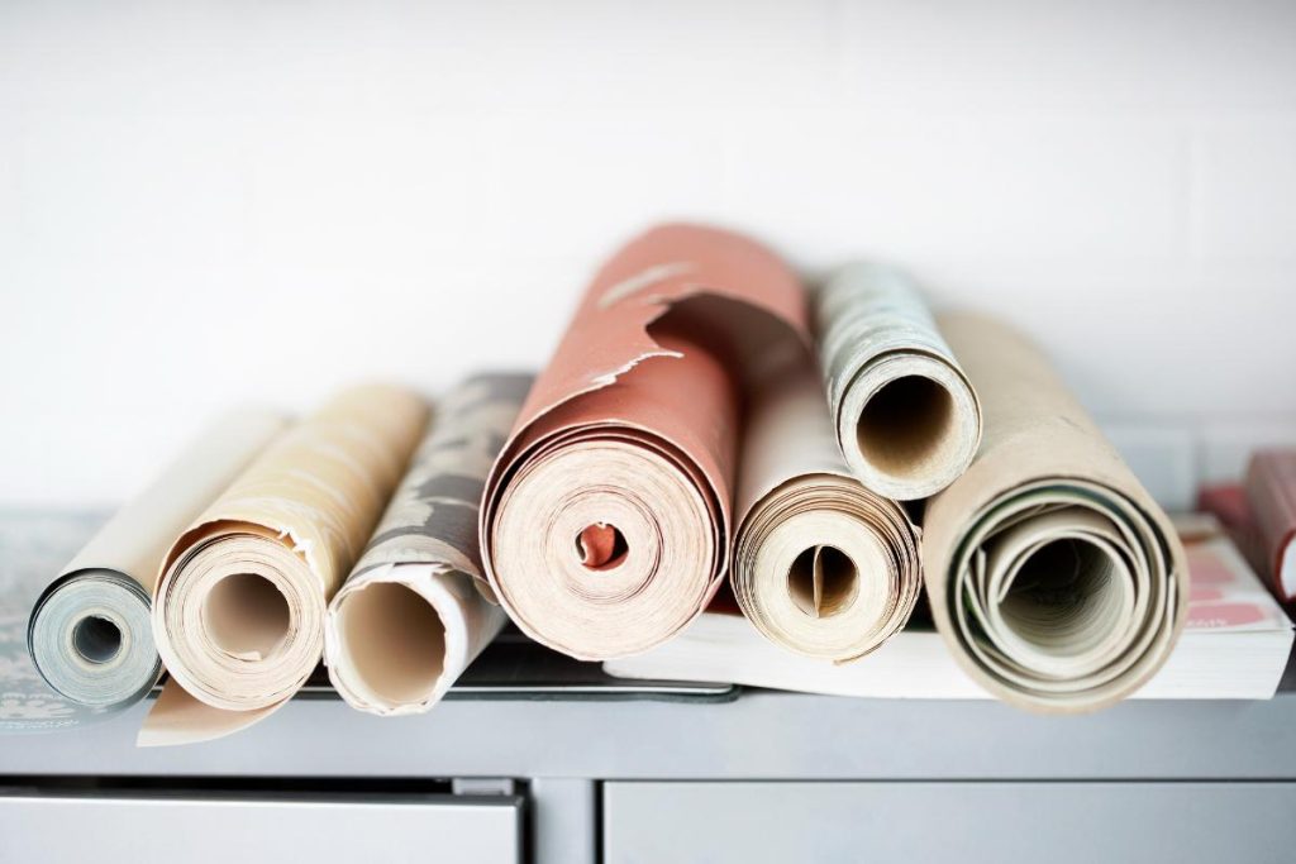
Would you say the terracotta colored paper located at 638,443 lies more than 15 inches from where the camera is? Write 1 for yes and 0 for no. 1
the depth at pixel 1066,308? About 91.7 centimetres from the camera.
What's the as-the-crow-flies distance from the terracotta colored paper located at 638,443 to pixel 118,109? Straight line: 39.1 centimetres.
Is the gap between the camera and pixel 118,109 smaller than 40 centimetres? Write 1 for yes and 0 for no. 0
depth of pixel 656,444 Depth: 68.4 centimetres.
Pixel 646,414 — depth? Somewhere near 68.4 centimetres.
